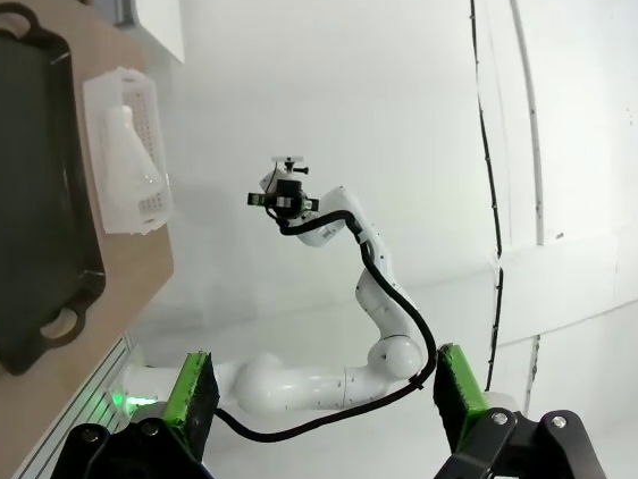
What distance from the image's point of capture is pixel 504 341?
171.0 centimetres

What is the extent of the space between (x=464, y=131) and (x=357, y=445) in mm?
1466

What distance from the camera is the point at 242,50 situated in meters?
1.319

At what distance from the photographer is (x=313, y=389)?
90.5cm

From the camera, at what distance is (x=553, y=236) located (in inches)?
63.06

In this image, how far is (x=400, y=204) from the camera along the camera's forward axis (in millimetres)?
1514

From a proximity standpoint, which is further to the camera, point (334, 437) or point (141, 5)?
point (334, 437)

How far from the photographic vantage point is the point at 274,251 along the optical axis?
60.34 inches

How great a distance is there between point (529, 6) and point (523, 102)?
16.70 inches

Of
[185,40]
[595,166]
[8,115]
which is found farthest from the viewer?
[595,166]

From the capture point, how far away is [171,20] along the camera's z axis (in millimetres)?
1124

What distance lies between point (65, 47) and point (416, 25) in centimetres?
124.1

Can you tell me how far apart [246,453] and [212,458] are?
0.175 m

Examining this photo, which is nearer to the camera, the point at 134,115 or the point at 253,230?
the point at 134,115

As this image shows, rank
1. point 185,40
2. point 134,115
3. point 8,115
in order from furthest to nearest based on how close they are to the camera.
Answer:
1. point 185,40
2. point 134,115
3. point 8,115

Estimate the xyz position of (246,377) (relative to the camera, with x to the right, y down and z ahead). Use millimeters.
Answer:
(-166, 319, 906)

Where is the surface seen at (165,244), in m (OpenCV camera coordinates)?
(-0.375, 0.013, 0.956)

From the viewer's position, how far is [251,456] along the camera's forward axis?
1.766 meters

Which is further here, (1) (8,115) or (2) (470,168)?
(2) (470,168)

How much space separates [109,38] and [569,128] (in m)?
1.690

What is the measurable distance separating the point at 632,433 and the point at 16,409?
10.541 feet

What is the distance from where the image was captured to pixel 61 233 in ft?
1.610

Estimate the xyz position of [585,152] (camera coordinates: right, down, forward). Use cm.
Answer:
(116.9, -37.5, 151.4)
